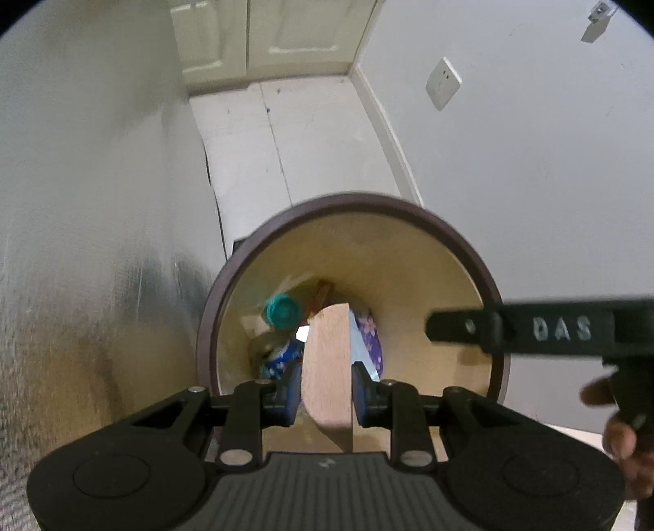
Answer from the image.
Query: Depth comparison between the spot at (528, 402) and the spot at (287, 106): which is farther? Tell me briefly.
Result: Probably the spot at (287, 106).
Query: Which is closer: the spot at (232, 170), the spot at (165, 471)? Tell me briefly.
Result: the spot at (165, 471)
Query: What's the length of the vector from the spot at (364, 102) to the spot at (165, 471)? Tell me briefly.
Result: Roughly 1034 mm in a straight line.
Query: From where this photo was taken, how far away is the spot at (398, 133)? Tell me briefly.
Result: Roughly 739 mm.
